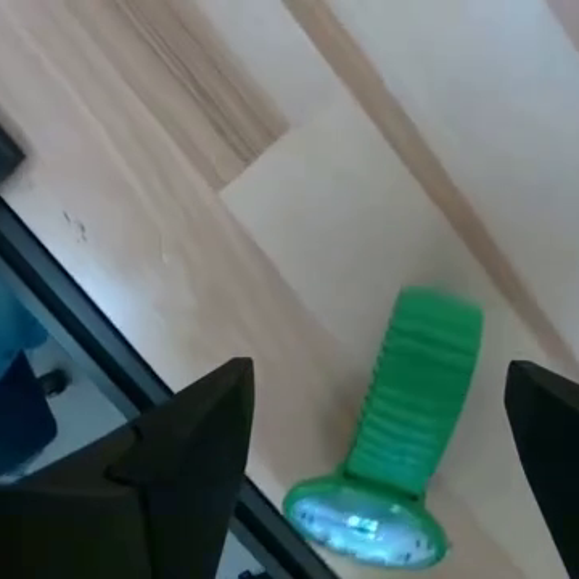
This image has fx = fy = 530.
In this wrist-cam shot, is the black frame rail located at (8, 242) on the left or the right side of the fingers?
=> From what I can see, left.
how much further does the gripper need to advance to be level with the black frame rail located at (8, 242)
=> Something like 55 mm.
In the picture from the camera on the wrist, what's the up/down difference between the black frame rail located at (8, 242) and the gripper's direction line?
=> A correction of 15 mm up.
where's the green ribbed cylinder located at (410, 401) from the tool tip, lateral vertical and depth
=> The fingertips need to go 7 mm to the right, 7 mm down and 4 mm forward.
